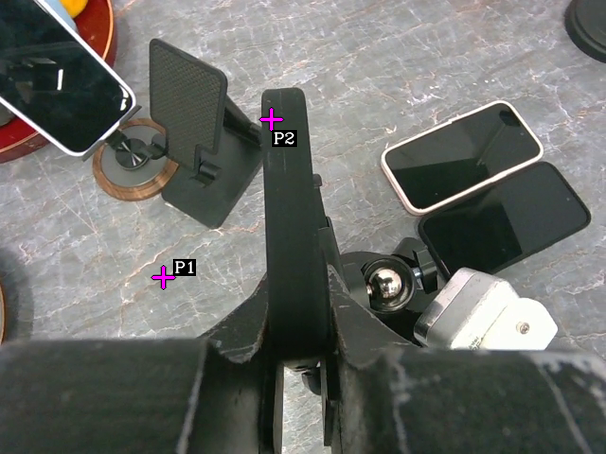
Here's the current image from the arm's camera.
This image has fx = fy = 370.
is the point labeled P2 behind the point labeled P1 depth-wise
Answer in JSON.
{"answer": false}
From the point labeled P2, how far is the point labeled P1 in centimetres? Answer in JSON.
{"answer_cm": 29.5}
